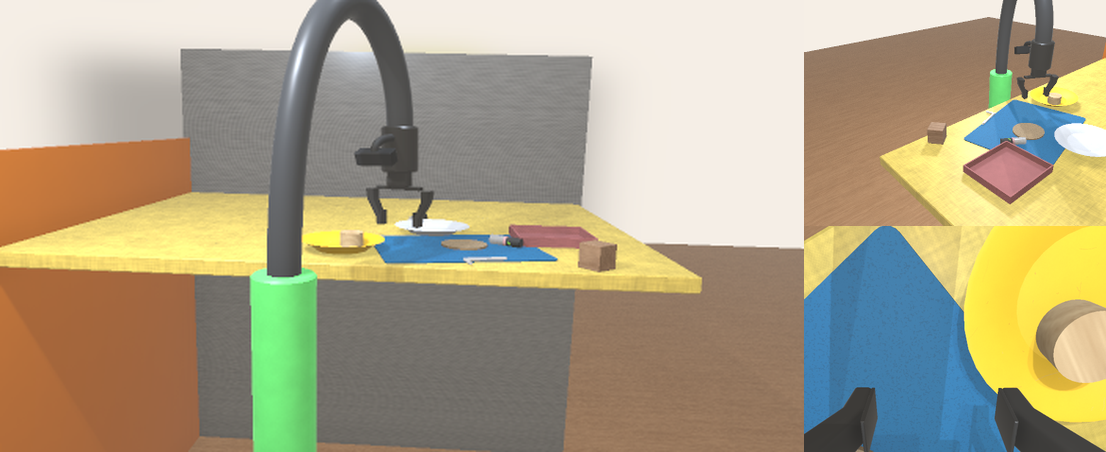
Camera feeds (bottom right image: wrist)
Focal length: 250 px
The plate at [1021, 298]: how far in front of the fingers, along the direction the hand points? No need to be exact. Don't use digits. four centimetres
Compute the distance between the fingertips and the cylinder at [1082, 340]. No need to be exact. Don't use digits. nine centimetres
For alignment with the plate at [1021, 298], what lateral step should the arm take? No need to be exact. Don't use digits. right five centimetres
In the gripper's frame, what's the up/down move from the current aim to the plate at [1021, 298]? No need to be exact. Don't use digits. up five centimetres
